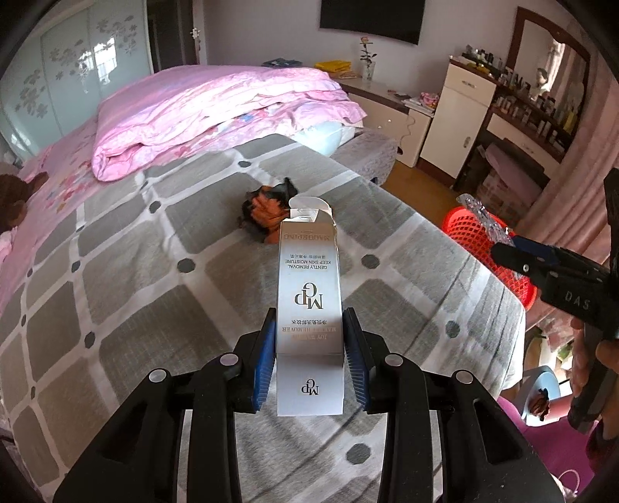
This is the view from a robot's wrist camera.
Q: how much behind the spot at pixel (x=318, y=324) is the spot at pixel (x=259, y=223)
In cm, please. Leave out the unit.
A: 9.0
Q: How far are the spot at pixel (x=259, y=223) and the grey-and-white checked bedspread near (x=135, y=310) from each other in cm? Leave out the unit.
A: 13.4
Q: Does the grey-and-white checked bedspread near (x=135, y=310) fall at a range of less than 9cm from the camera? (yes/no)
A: no
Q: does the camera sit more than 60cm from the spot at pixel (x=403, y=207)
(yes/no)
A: no
